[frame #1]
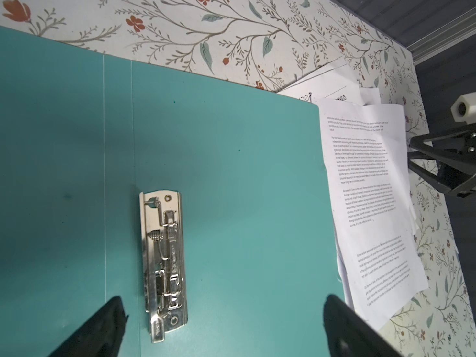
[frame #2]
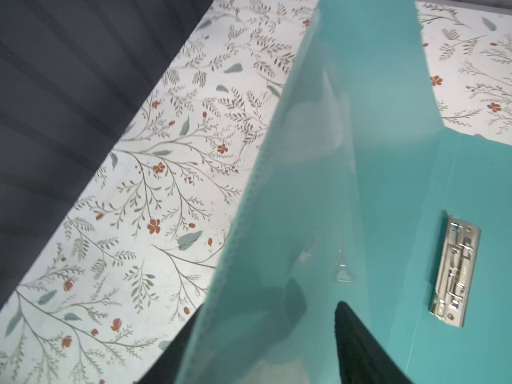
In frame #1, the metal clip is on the left.
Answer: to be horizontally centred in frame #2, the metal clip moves left.
